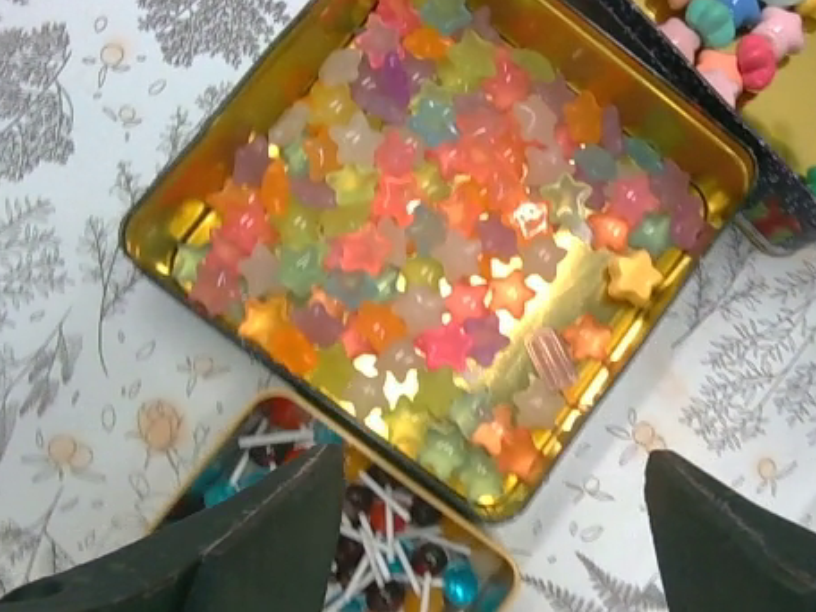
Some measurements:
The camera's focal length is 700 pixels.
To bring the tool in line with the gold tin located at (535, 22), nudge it right.
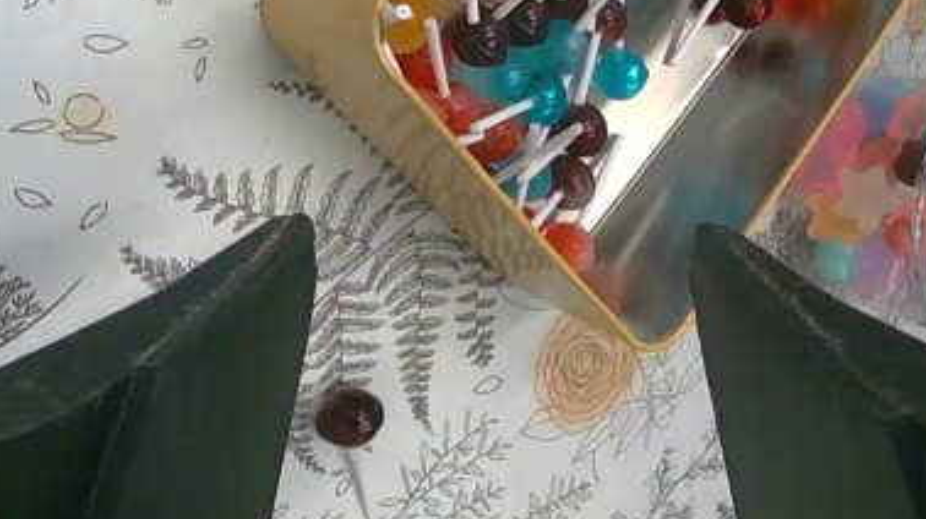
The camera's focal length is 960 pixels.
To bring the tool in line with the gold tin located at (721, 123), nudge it right.
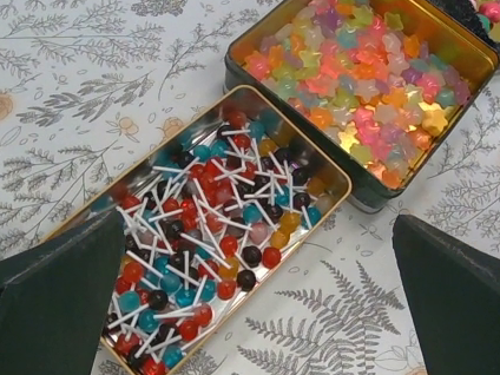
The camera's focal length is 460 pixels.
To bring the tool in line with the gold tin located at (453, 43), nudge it right.
